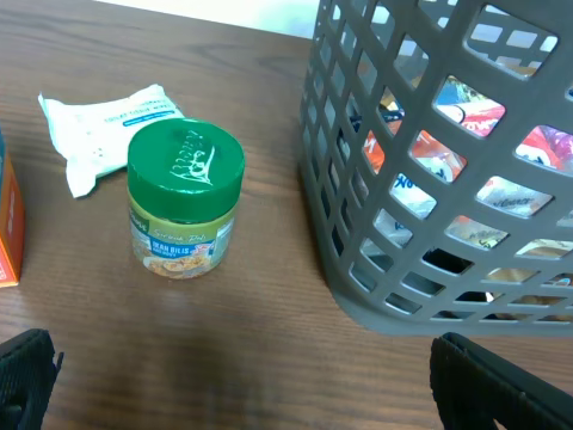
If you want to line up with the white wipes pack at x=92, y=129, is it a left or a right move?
For the white wipes pack at x=92, y=129, it's left.
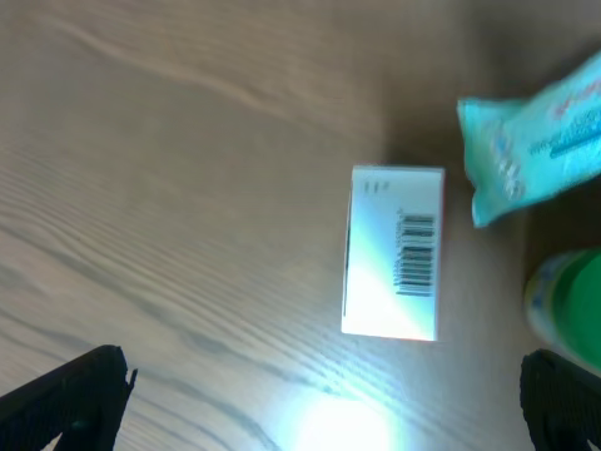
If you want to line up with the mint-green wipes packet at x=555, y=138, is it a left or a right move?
For the mint-green wipes packet at x=555, y=138, it's right.
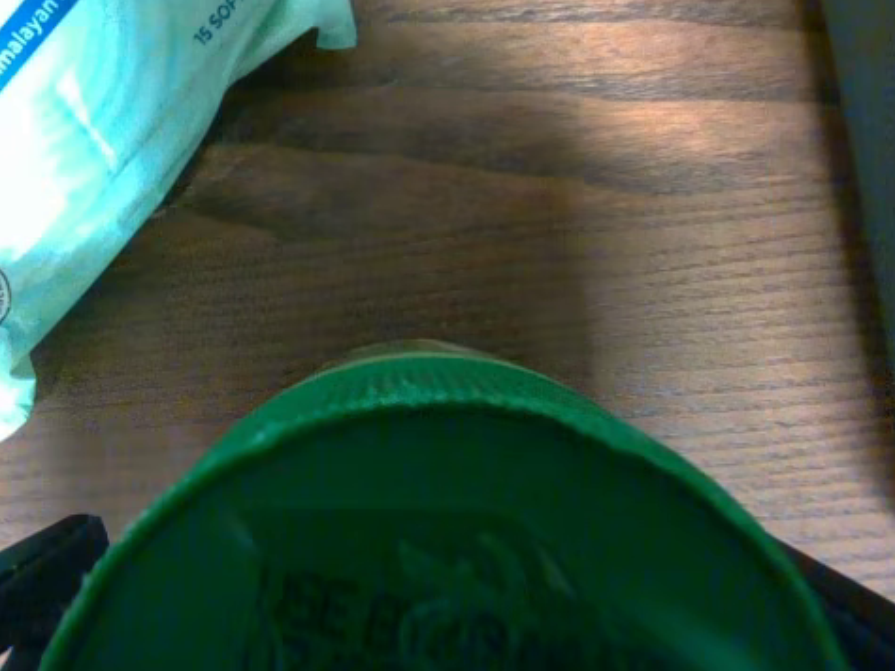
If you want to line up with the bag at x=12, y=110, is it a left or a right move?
For the bag at x=12, y=110, it's left.
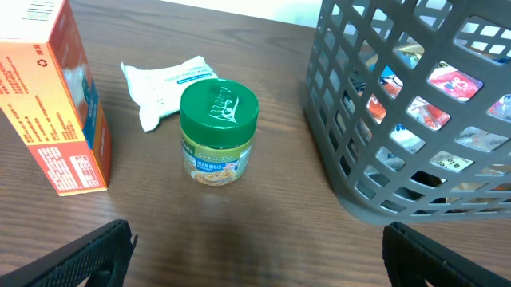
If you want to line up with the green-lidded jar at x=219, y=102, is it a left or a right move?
For the green-lidded jar at x=219, y=102, it's left.
